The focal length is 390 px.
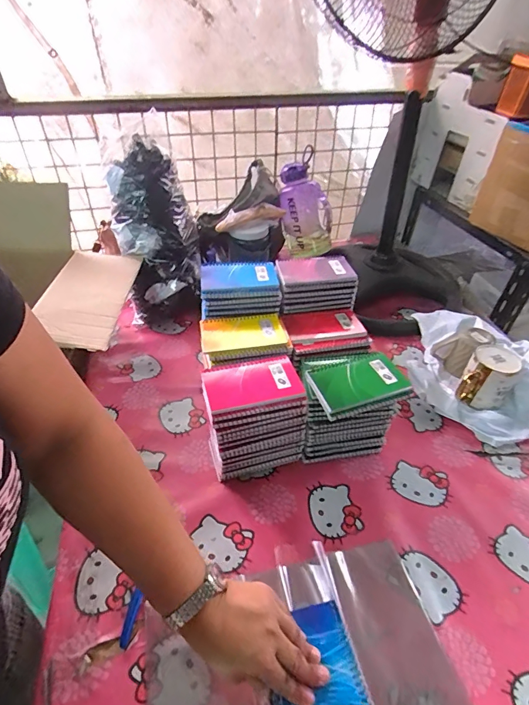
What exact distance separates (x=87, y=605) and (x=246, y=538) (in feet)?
0.683

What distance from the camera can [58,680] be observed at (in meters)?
0.423

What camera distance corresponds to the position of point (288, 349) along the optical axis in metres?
0.628

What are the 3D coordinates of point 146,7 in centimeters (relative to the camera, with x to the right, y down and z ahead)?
(-34.5, -100.8, 115.3)

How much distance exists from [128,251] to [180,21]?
0.871 metres

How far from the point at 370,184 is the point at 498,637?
111.1 cm

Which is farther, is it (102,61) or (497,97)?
(102,61)

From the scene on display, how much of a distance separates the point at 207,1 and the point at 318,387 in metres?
1.376

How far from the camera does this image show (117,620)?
46.9 centimetres

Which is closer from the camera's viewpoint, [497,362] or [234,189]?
[497,362]

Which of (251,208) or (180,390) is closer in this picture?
(180,390)

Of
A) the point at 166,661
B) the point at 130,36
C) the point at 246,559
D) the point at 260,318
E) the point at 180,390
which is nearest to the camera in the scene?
the point at 166,661

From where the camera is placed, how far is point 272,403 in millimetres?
531

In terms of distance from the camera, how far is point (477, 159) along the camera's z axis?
0.961 metres

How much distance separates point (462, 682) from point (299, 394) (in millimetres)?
362

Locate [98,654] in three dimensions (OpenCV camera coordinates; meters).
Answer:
(-0.186, 0.339, 0.442)

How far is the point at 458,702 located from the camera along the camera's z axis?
417mm

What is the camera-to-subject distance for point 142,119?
2.915 ft

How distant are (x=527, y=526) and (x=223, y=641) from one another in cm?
46.1

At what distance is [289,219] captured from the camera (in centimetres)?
106.8

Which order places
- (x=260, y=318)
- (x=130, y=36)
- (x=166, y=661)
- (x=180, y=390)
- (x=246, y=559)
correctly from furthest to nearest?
(x=130, y=36) → (x=180, y=390) → (x=260, y=318) → (x=246, y=559) → (x=166, y=661)

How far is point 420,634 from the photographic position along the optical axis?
464 millimetres

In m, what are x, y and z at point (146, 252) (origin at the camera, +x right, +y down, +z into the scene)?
(-0.251, -0.212, 0.838)
